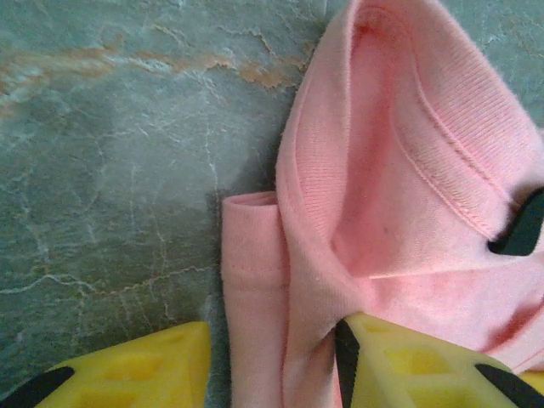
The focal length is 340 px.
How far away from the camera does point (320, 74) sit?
87 mm

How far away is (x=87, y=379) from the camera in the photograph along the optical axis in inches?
2.40

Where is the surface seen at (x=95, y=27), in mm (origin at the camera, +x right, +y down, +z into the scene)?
(-35, -36, 68)

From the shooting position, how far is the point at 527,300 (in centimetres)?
13.2

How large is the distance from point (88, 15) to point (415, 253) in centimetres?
9.1

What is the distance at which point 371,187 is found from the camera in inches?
3.68

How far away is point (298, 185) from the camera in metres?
0.09

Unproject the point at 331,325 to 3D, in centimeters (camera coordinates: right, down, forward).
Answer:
(1.6, 3.1, 8.4)

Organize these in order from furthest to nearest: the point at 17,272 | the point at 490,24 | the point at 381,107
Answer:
the point at 490,24
the point at 381,107
the point at 17,272

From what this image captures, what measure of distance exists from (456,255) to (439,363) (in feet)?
0.10

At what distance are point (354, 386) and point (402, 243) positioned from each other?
0.04 meters

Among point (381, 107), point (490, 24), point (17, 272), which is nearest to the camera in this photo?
point (17, 272)

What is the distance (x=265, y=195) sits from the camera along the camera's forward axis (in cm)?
9.5

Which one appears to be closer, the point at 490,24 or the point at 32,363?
the point at 32,363

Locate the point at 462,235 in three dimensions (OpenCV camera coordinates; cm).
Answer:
(4.7, 0.7, 8.0)

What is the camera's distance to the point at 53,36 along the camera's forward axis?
65 millimetres

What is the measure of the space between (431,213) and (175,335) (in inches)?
2.67

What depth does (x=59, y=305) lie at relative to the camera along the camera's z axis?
0.07 meters

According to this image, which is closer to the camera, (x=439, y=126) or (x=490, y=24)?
(x=439, y=126)

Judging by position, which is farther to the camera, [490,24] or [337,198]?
[490,24]

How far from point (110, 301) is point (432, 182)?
0.271ft

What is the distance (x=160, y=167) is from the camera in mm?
81

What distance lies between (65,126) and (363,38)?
0.08 meters
